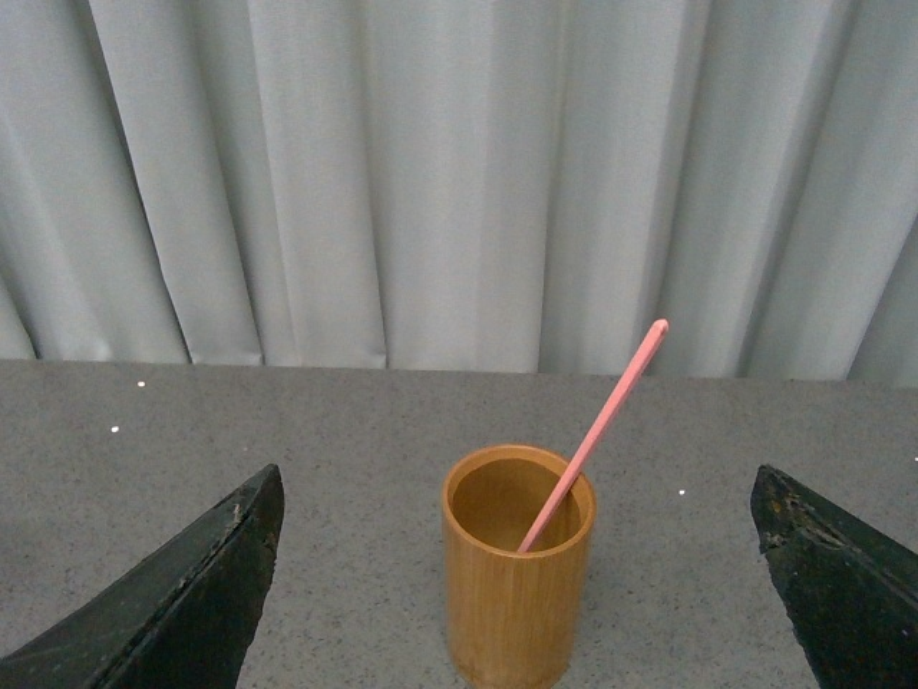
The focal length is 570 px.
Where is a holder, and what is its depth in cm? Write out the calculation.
Position in the image: (515, 573)
Edge pixels: (446, 566), (585, 566)
Apparent size = 585 − 446 = 139 px
Actual size ≈ 7.4 cm
Depth = focal length × actual size ÷ apparent size = 570 × 7.4 ÷ 139 = 30.3 cm
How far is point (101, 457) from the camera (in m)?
0.516
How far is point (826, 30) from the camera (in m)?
0.471
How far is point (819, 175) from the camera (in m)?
0.575
